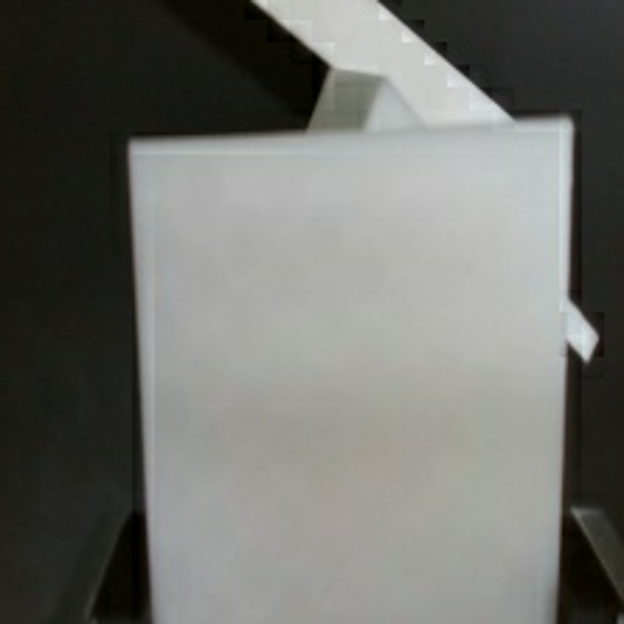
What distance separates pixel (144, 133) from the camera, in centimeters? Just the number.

21.5

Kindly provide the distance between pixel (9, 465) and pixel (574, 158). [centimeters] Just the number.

31.0

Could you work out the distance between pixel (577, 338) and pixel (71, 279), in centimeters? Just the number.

26.6

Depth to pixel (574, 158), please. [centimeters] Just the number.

22.7

